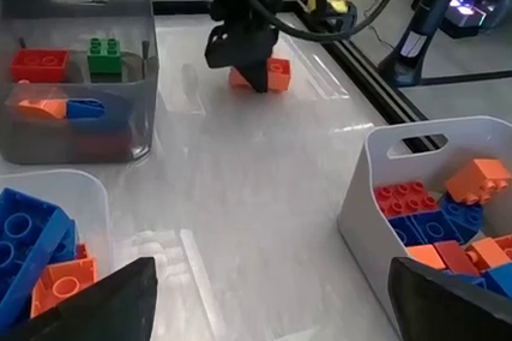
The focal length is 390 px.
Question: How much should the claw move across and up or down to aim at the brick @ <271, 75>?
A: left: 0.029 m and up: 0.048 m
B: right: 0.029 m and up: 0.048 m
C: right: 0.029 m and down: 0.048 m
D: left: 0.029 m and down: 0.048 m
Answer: B: right: 0.029 m and up: 0.048 m

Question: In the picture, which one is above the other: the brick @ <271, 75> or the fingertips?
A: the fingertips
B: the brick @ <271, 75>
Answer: B: the brick @ <271, 75>

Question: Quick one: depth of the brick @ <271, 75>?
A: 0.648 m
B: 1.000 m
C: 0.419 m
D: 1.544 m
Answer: C: 0.419 m

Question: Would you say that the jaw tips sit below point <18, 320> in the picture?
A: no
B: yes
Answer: A: no

